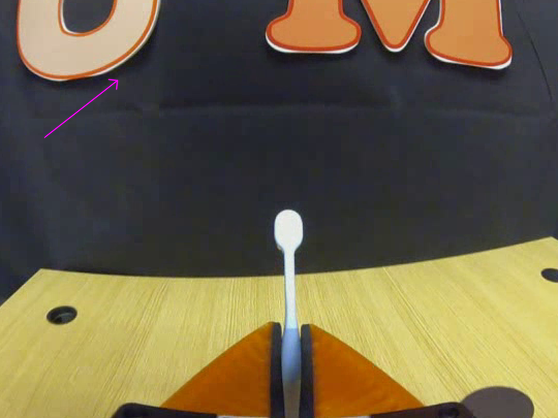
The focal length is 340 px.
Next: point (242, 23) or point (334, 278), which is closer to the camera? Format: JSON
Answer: {"estimate": "point (242, 23)"}
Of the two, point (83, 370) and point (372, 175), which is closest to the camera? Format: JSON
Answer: {"estimate": "point (83, 370)"}
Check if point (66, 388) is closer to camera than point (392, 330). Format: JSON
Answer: {"estimate": true}
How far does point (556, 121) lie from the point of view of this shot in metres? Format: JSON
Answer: {"estimate_m": 0.454}
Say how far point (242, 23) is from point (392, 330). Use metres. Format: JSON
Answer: {"estimate_m": 0.537}
